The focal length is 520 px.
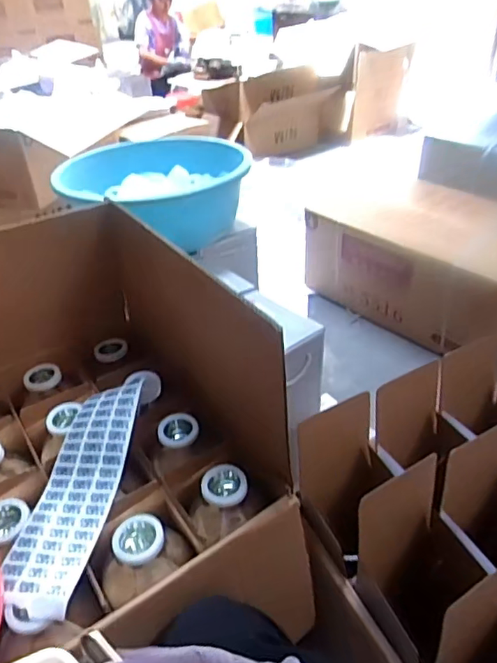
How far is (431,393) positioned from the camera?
1.017 meters

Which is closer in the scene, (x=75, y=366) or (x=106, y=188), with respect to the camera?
(x=75, y=366)

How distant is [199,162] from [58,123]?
56.44 inches

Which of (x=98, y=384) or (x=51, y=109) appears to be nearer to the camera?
(x=98, y=384)

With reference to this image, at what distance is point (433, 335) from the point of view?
2.082 metres

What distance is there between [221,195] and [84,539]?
62.4cm

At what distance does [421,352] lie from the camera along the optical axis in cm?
213.0

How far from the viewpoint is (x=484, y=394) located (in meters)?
1.167

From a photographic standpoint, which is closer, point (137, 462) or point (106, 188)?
point (137, 462)

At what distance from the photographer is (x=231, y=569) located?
2.046 ft

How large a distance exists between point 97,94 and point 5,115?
1.531ft

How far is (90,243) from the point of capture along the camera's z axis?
84.9 centimetres

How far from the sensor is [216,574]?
60.3 cm

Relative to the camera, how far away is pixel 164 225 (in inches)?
35.44

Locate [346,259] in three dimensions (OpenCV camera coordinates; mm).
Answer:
(385, -283, 2028)

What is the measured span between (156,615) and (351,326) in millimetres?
1553

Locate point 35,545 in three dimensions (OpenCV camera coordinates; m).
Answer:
(-0.248, 0.249, 0.603)

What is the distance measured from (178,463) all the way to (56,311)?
1.106 ft

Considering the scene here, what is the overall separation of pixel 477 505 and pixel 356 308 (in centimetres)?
122.6

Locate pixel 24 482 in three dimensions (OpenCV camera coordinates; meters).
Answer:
(-0.304, 0.205, 0.701)

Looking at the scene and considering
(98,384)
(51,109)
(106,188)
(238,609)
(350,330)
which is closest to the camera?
(238,609)

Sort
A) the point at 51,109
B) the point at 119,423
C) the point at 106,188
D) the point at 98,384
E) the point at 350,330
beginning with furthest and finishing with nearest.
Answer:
the point at 51,109
the point at 350,330
the point at 106,188
the point at 98,384
the point at 119,423

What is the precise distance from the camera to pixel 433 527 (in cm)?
83.5
